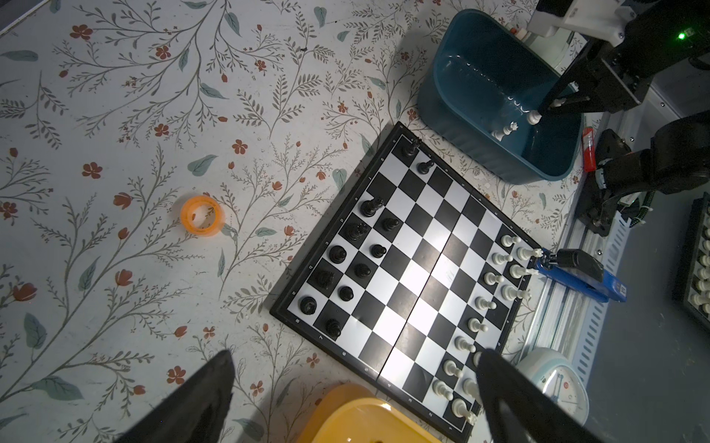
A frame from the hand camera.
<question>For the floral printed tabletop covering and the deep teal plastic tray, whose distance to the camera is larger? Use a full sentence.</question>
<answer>Of the floral printed tabletop covering and the deep teal plastic tray, the camera is farther from the deep teal plastic tray.</answer>
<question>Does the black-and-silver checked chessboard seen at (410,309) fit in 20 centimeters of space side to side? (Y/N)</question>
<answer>N.</answer>
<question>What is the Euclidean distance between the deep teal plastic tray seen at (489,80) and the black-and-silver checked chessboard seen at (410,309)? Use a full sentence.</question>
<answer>The straight-line distance between the deep teal plastic tray seen at (489,80) and the black-and-silver checked chessboard seen at (410,309) is 37.4 centimeters.</answer>
